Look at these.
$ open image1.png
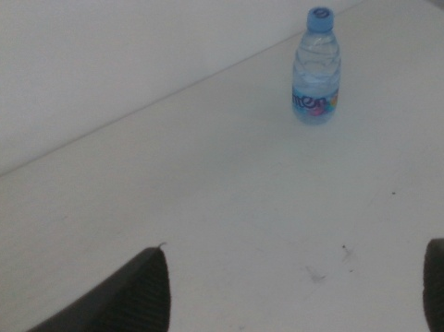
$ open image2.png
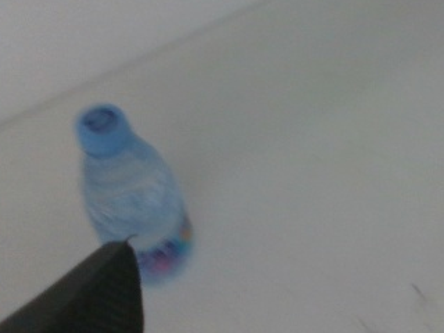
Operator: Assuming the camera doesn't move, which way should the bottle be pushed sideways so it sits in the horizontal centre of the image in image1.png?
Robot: left
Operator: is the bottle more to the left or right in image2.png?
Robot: left
